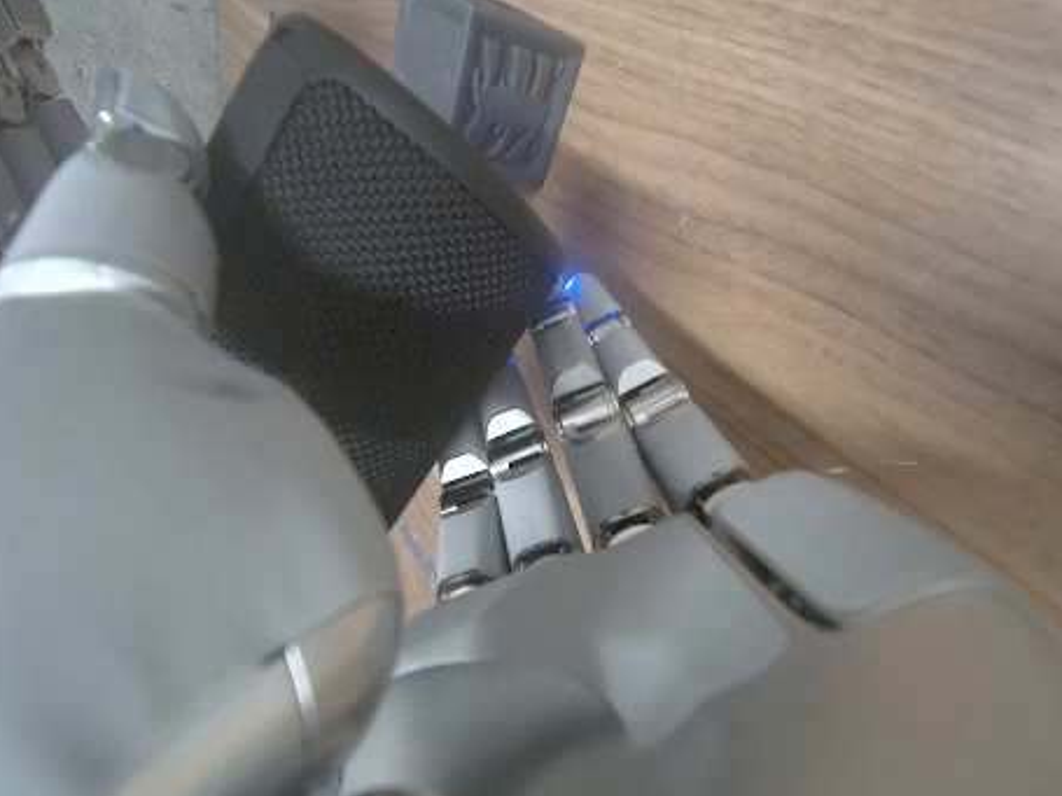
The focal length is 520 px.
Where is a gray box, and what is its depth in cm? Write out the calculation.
Position in the image: (491, 75)
Edges: (398, 34), (562, 123)
Apparent span = √((562 - 398)² + (123 - 34)²) = 187 px
Real span ≈ 7.2 cm
Distance from the camera = focal length · real span / apparent span = 520 · 7.2 / 187 = 20.0 cm
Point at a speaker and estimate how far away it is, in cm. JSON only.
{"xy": [360, 283], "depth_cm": 10.1}
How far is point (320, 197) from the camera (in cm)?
9.5
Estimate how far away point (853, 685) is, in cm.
5.3
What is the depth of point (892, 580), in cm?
6.2
